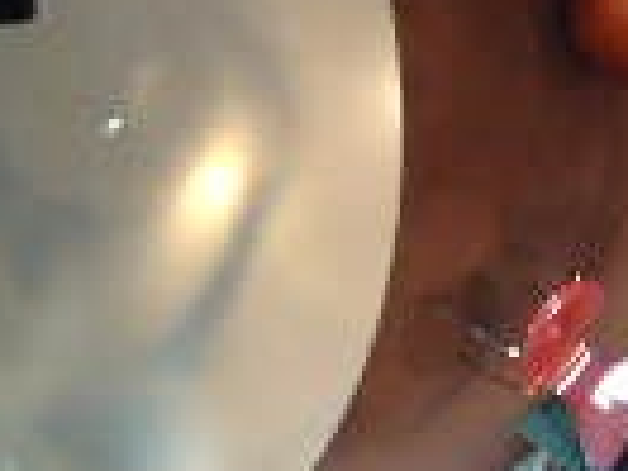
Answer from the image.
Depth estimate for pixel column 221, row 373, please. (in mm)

It's 220 mm away.

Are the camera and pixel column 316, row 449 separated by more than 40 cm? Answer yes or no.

No.

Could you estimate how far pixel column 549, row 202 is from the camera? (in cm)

Looks like 137.1 cm.

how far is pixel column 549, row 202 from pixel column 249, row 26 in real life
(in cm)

Around 162.1 cm, point to point.

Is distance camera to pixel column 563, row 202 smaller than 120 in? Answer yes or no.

Yes.

